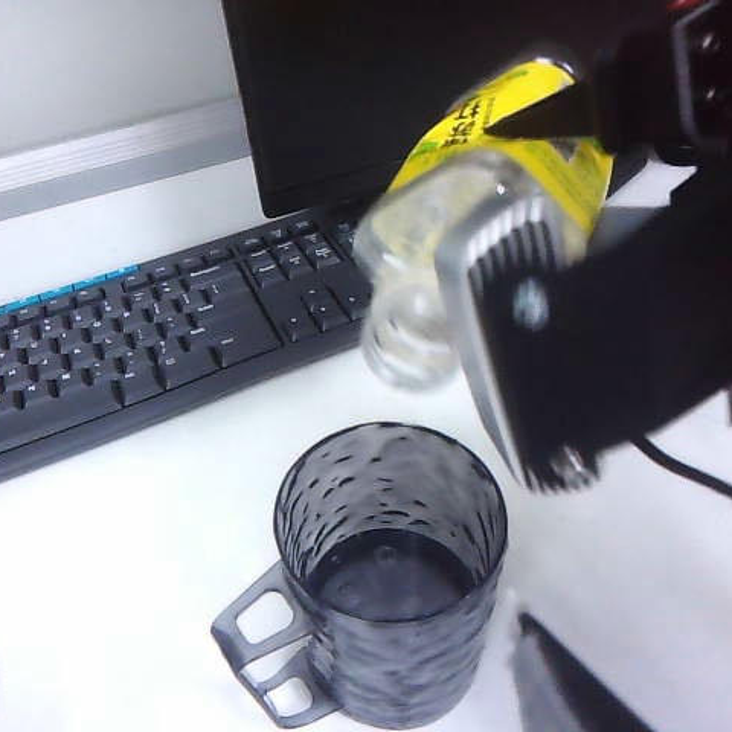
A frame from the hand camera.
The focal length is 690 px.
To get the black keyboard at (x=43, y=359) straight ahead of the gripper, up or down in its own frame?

In the gripper frame, the vertical direction toward the black keyboard at (x=43, y=359) is down.

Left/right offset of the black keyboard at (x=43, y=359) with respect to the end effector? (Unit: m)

Taken left-right from the claw, the black keyboard at (x=43, y=359) is located 0.156 m left.

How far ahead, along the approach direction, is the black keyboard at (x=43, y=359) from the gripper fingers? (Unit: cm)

The gripper's remaining advance to be level with the black keyboard at (x=43, y=359) is 30.0 cm.

